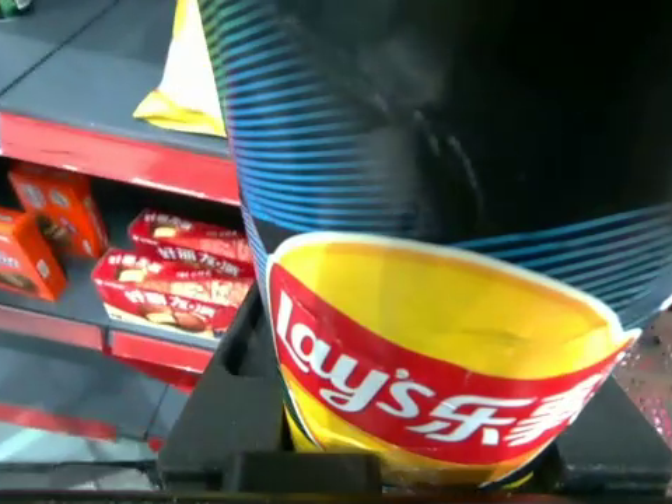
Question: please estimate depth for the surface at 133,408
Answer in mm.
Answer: Somewhere near 1026 millimetres.

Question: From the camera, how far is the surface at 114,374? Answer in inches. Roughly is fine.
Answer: The depth is 42 inches.

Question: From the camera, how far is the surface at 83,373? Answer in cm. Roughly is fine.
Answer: Estimated at 107 centimetres.

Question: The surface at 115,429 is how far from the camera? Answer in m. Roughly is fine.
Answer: 1.00 metres from the camera.

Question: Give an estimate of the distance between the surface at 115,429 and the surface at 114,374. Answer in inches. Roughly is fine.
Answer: It comes to 5 inches.

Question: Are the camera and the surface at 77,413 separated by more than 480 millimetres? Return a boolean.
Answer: True

